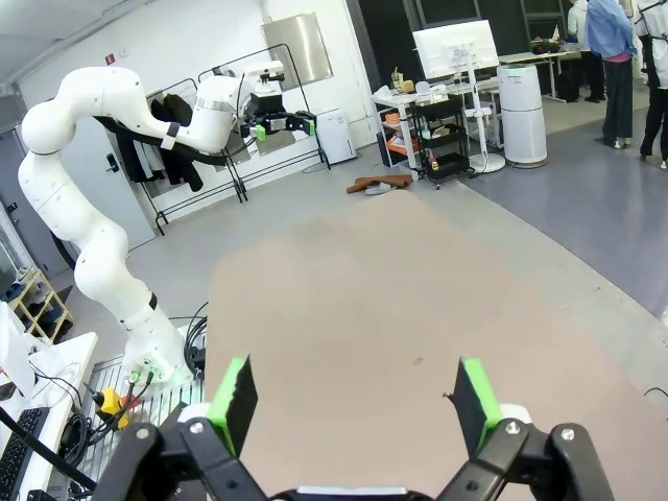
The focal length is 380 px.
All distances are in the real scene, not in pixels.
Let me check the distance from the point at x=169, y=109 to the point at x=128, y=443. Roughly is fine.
4.0 m
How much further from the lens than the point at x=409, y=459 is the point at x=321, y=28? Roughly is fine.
3.2 m
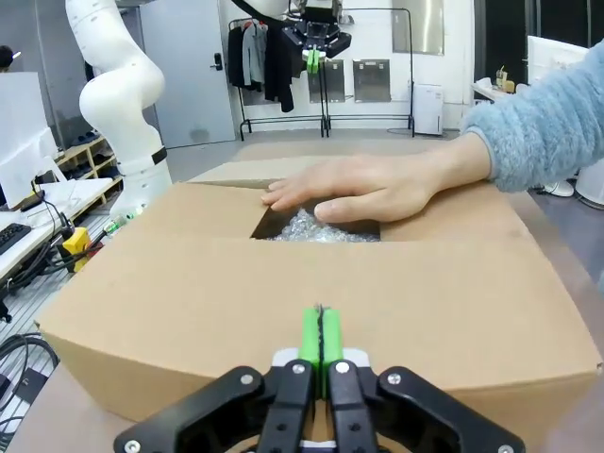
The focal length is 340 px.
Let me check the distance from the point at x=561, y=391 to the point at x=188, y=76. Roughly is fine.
4.2 m
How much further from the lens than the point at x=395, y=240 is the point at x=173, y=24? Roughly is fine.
2.9 m
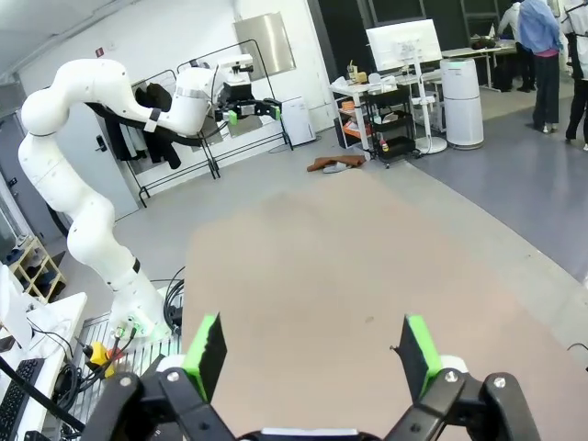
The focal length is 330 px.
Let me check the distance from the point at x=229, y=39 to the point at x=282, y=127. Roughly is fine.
1.3 m
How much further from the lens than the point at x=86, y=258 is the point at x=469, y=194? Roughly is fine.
1.6 m
